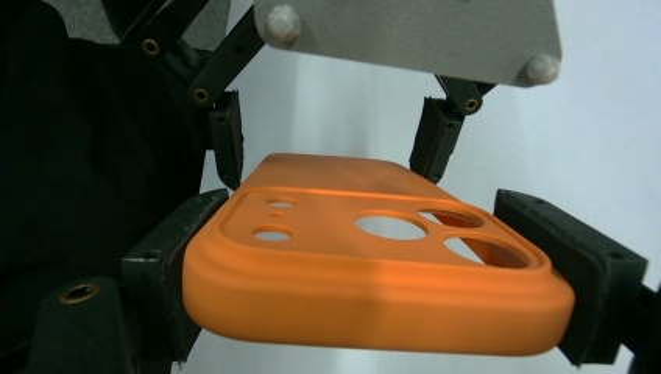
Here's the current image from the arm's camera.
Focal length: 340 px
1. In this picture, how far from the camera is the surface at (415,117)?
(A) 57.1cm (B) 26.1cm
B
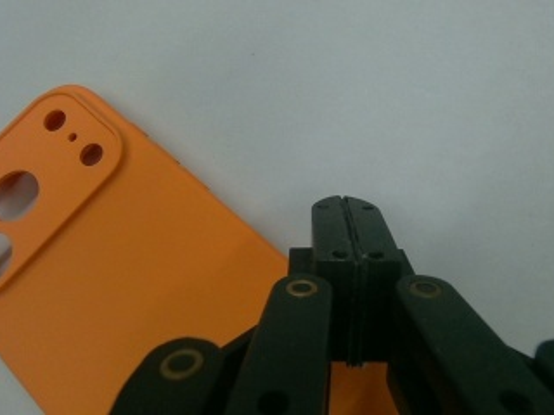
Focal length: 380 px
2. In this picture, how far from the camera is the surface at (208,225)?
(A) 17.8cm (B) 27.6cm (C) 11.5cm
C
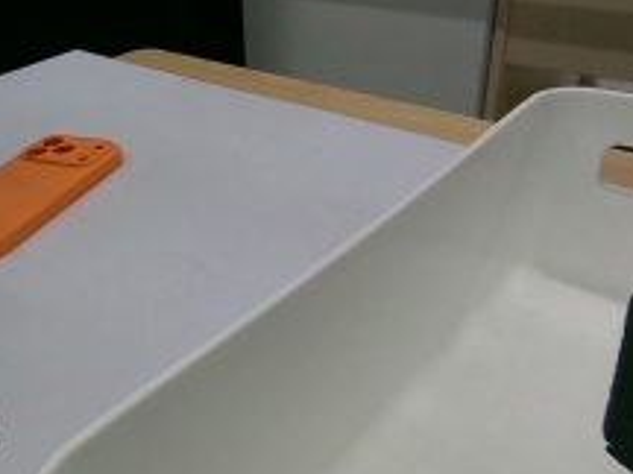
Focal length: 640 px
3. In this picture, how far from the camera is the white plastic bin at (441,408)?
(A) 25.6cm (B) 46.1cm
A
